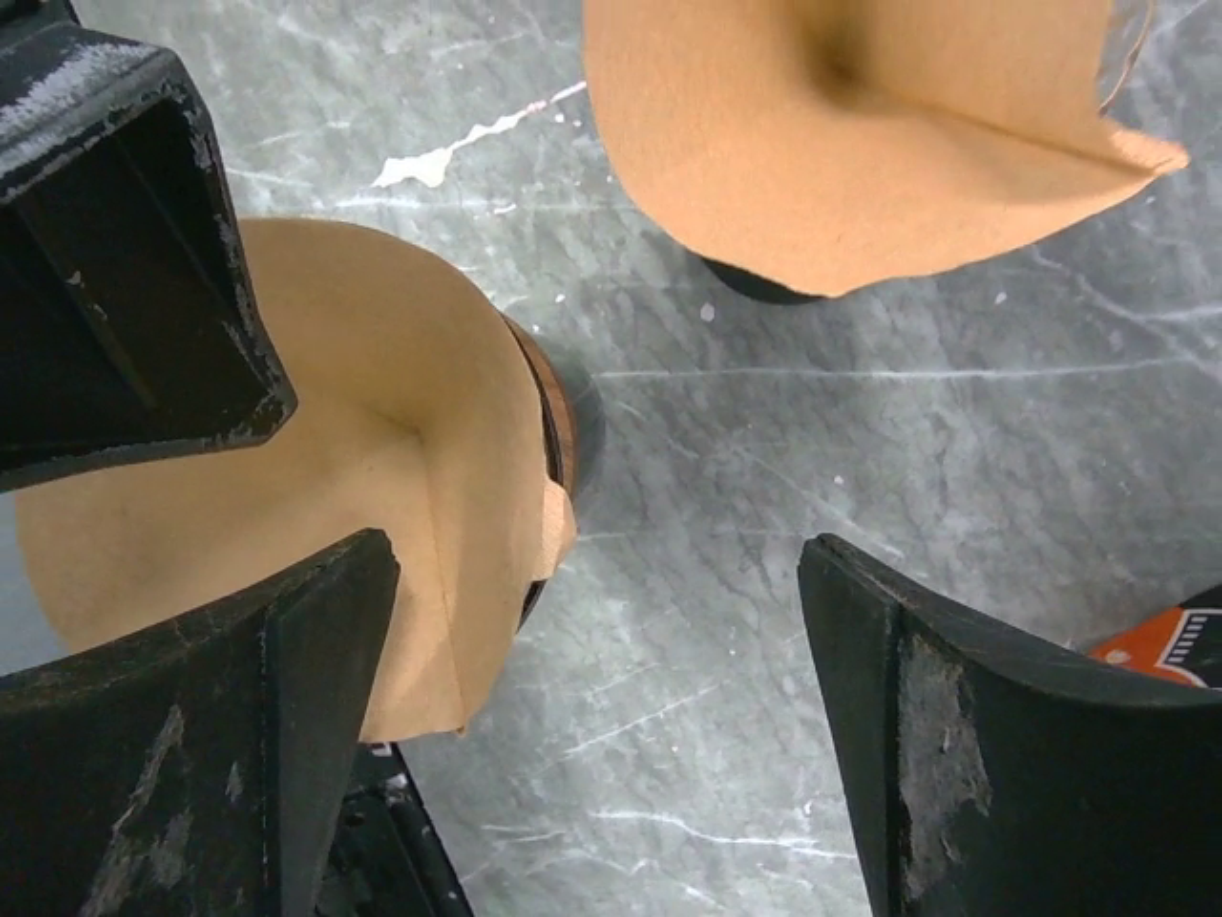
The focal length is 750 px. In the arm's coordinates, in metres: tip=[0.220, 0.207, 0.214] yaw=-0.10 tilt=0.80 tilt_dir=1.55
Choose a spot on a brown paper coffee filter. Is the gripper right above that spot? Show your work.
Brown paper coffee filter: pixel (829, 148)
Where the gripper would land: (657, 452)
Error right in the image ~ 0.045 m
Error up in the image ~ 0.082 m
Image right, in the arm's axes = (cos(yaw), sin(yaw)) = (cos(-0.10), sin(-0.10)) = (0.995, -0.100)
Image up, in the arm's axes = (-sin(yaw), cos(yaw)) = (0.100, 0.995)
Move = error right * image right + error up * image up = 0.045 * (0.995, -0.100) + 0.082 * (0.100, 0.995) = (0.053, 0.077) m
Target = tip + move = (0.220, 0.207) + (0.053, 0.077) = (0.273, 0.284) m
Length of the move = sqrt(0.053**2 + 0.077**2) = 0.093 m
Lined up (within 0.02 m)? 0.093 >= 0.02, so no
